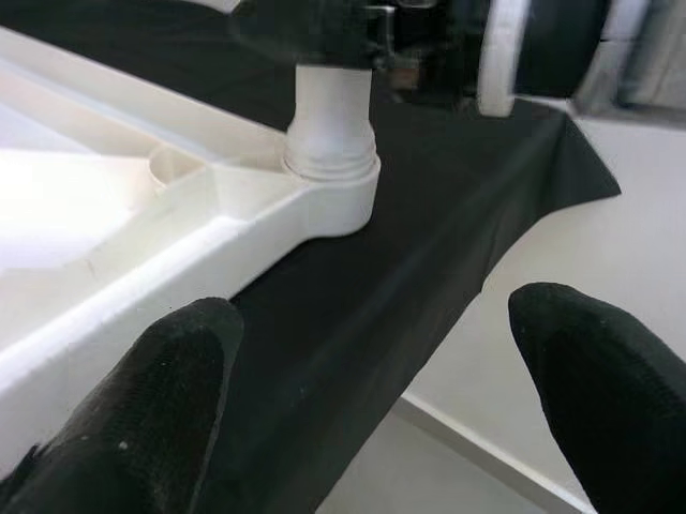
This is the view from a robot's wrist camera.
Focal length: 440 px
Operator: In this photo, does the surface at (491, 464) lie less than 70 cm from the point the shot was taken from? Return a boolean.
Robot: false
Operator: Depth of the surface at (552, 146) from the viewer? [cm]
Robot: Roughly 43 cm from the viewpoint.
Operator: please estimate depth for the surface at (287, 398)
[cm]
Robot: About 18 cm from the camera.
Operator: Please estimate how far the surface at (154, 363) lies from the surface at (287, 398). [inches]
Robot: I'd say 5 in.
